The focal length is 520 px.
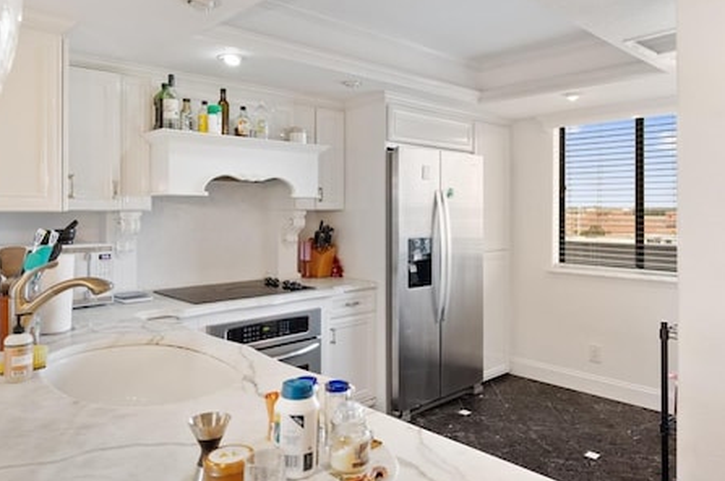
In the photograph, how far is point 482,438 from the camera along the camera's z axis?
10.4 ft

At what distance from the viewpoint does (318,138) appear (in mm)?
3568

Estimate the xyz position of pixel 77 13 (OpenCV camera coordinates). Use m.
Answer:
(-1.14, -0.91, 2.07)

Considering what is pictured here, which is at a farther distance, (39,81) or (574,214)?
(574,214)

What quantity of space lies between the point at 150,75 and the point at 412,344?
7.44 feet

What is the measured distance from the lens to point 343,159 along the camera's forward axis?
3.68 meters

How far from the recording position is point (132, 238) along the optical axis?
3032mm

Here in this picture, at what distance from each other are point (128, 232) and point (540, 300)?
3.07 metres

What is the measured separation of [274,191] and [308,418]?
3004 mm

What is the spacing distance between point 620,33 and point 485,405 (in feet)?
8.36

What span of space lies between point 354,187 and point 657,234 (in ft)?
7.06

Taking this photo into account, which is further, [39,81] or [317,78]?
[317,78]

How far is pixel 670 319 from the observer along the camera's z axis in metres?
3.51

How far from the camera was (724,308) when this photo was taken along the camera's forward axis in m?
1.77

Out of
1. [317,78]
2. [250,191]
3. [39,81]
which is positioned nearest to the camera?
[39,81]

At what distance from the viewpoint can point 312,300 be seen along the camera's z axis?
3155mm

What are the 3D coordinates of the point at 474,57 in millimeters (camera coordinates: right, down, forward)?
(798, -1307, 3645)

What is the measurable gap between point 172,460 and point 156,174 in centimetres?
208

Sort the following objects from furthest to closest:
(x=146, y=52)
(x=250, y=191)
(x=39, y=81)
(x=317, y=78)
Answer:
(x=250, y=191), (x=317, y=78), (x=146, y=52), (x=39, y=81)

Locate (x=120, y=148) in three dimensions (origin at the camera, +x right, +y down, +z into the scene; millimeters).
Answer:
(-1284, -495, 2784)

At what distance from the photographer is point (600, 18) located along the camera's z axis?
2.07 metres

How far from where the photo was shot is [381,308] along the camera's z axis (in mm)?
3436

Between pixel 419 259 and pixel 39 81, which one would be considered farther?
pixel 419 259
